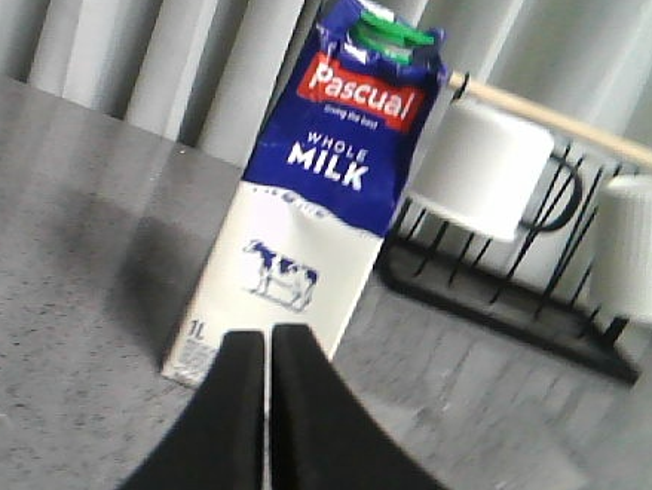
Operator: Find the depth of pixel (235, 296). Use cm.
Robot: I'd say 34.5cm.
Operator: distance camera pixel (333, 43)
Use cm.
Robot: It's roughly 30.9cm from the lens.
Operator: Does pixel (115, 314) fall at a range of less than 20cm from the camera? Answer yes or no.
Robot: no
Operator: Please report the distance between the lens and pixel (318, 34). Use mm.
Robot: It's roughly 306mm from the lens.
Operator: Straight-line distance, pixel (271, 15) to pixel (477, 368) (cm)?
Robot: Somewhere around 40.4cm.
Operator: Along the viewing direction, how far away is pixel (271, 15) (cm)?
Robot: 72.3cm, roughly.
